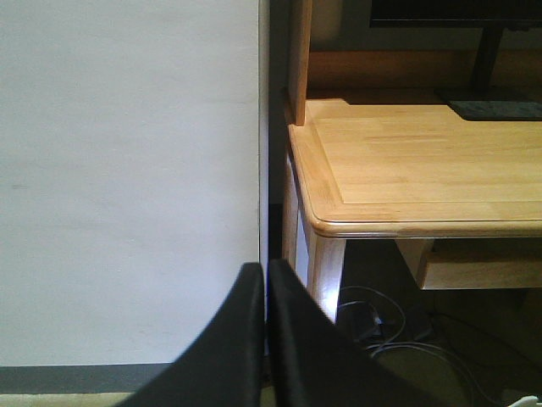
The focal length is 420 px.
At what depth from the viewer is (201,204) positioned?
0.807 m

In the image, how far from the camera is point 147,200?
0.800m

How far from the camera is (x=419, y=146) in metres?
0.664

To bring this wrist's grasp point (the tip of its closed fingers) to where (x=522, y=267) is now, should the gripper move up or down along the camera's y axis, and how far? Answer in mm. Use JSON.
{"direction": "down", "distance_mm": 72}

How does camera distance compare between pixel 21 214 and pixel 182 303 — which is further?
pixel 182 303

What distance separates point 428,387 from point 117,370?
79.9 cm

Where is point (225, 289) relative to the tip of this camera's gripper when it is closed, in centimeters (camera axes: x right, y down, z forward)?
(-7.7, 19.5, 79.3)

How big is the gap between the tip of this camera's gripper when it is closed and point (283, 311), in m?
0.032

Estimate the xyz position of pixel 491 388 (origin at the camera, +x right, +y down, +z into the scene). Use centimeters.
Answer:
(60.4, 53.1, 111.1)

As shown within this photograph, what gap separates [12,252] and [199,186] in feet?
1.341

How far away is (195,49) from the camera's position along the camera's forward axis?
0.663 metres

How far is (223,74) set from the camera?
684 mm

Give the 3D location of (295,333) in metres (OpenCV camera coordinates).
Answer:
(0.006, 0.028, 0.080)

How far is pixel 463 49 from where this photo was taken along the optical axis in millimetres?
890

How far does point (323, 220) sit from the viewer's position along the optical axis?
0.491m

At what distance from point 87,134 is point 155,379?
0.731m

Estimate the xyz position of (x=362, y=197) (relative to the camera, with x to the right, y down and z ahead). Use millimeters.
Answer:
(128, 14, 533)

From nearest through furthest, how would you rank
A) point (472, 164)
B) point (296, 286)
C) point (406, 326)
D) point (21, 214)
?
point (296, 286), point (472, 164), point (21, 214), point (406, 326)

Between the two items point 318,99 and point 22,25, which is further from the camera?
point 318,99

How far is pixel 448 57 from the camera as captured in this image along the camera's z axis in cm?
89.3

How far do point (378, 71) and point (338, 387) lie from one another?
921mm

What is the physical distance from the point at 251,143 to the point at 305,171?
0.180m

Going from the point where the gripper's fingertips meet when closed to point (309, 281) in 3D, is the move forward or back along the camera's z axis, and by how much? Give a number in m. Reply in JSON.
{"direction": "forward", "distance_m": 0.449}

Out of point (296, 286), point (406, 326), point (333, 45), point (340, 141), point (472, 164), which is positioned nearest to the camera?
point (296, 286)

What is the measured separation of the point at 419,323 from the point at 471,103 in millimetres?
751

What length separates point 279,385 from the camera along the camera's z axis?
9.0 cm

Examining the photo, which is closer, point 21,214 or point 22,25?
point 22,25
